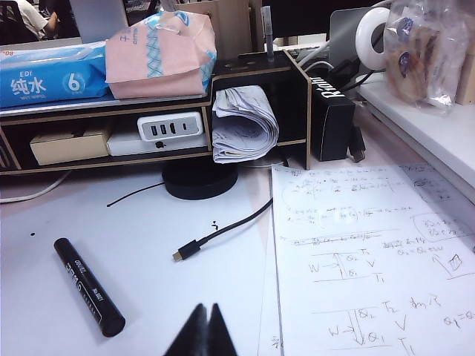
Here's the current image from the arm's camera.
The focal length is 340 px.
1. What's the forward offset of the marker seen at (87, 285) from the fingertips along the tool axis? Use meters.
0.131 m
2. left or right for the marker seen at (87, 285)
Left
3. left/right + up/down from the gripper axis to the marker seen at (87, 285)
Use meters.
Left: 0.123 m, down: 0.145 m
